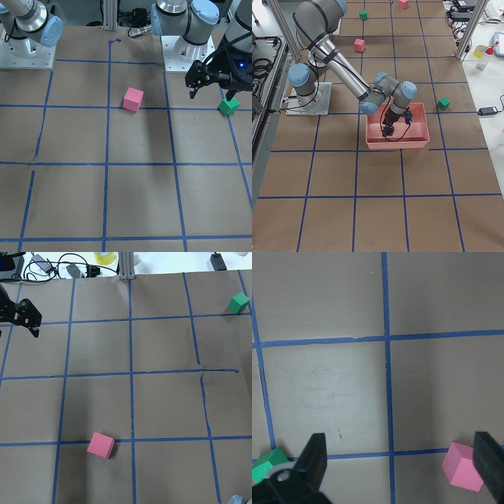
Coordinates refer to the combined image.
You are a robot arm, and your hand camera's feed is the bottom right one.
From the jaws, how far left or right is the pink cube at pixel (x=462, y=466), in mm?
right 133
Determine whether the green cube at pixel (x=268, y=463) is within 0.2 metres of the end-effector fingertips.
No.
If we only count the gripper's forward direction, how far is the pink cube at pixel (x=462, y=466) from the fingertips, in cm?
26.6
